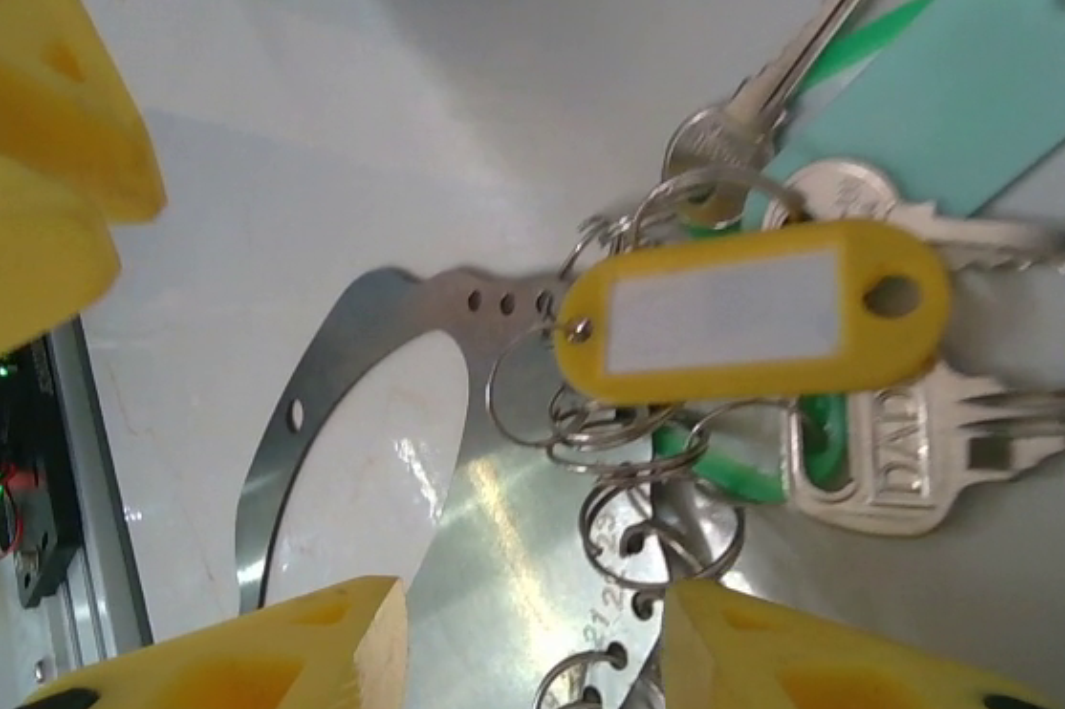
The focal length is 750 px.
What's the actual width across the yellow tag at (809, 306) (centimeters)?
around 2.0 centimeters
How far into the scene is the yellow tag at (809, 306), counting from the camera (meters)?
around 0.088 meters
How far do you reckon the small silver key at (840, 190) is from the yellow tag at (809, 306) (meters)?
around 0.021 meters
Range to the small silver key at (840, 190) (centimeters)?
around 9.9 centimeters
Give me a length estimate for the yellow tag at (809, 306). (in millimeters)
around 48 millimeters
